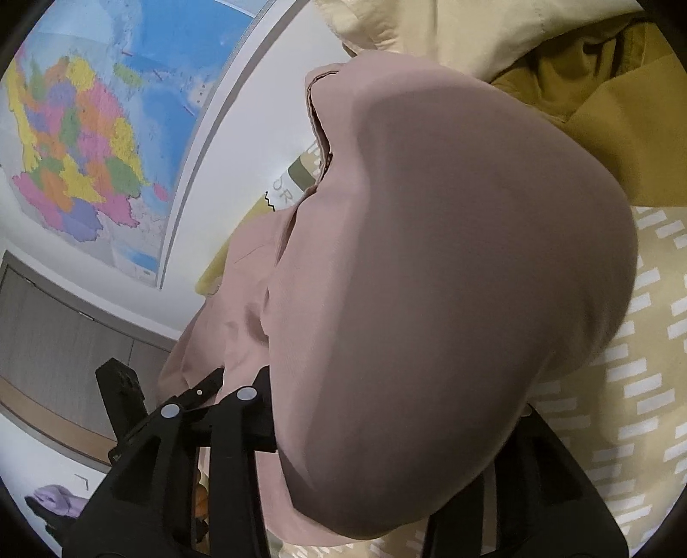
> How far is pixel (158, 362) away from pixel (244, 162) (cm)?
Roughly 141.9 cm in a straight line.
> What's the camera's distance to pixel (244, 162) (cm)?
The camera is 25.3 cm from pixel (244, 162).
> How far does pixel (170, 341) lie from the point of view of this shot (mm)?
Somewhere near 1227 mm.
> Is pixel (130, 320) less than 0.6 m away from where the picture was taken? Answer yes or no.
No.
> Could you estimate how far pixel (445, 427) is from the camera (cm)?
5.7 cm, roughly.
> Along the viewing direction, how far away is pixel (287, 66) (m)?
Around 0.157 m.
